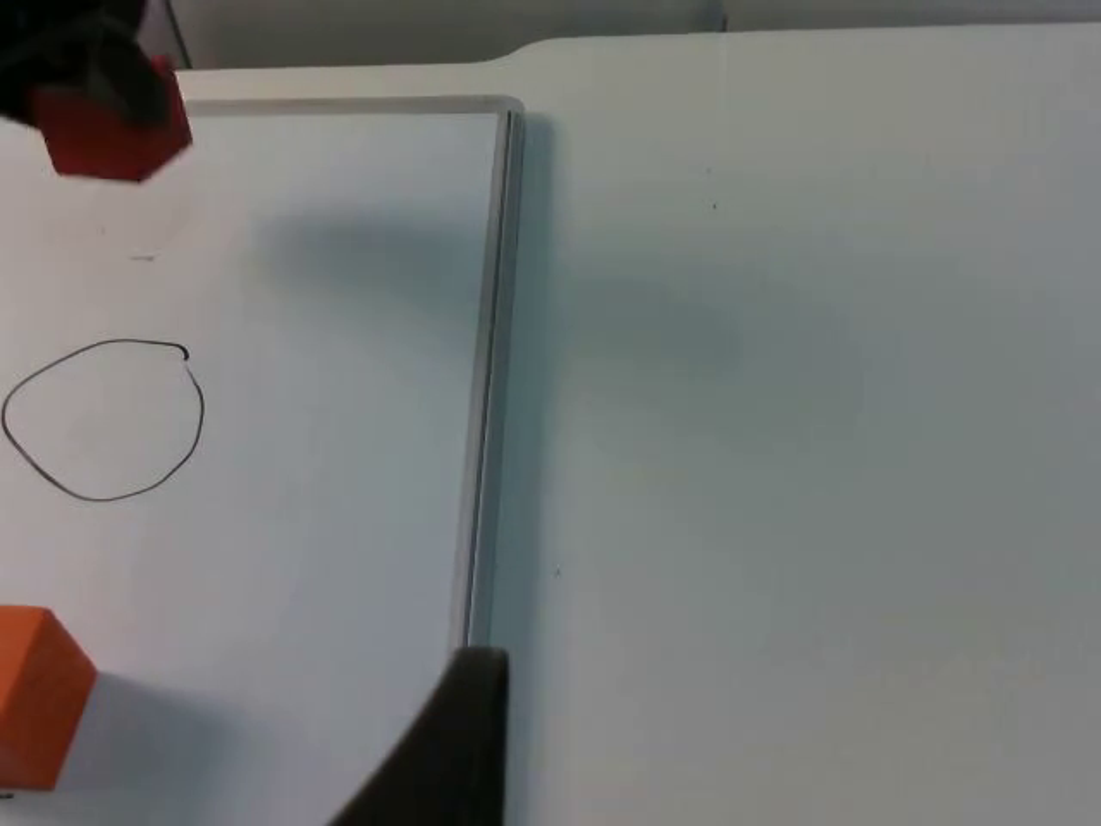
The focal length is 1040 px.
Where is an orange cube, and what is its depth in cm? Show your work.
Location: (35, 687)
Endpoints: (49, 611), (49, 789)
Span in the image = 789 − 611 = 178 px
Actual span ≈ 6.7 cm
Depth = focal length × actual span ÷ span in the image = 1040 × 6.7 ÷ 178 = 39.1 cm
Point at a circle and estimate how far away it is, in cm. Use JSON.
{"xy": [104, 420], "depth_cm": 50.1}
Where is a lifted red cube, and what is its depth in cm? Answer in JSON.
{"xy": [107, 129], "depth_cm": 49.9}
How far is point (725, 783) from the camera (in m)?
0.379
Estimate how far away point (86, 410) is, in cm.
50.5
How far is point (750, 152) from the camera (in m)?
0.626
